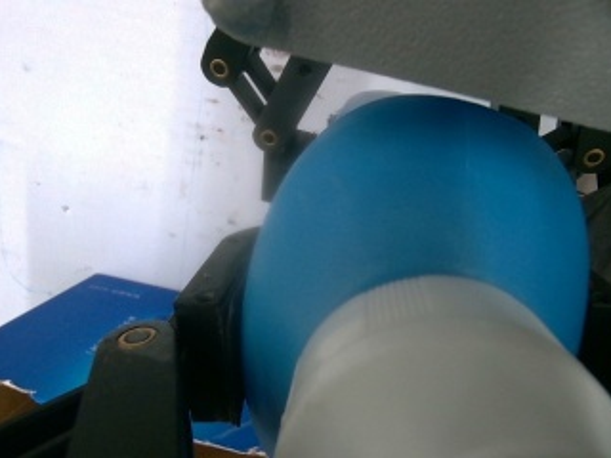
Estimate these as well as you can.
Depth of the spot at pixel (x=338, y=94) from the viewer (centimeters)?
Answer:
33.1
